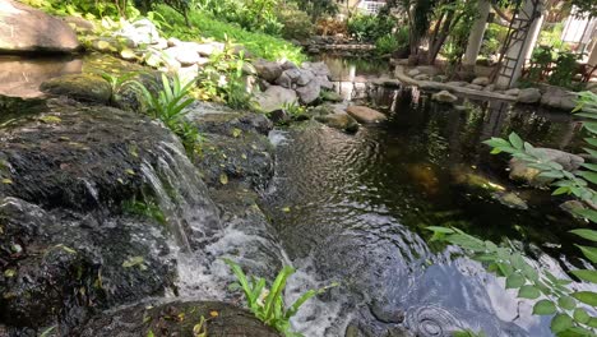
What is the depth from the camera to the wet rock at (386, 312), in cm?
345.7
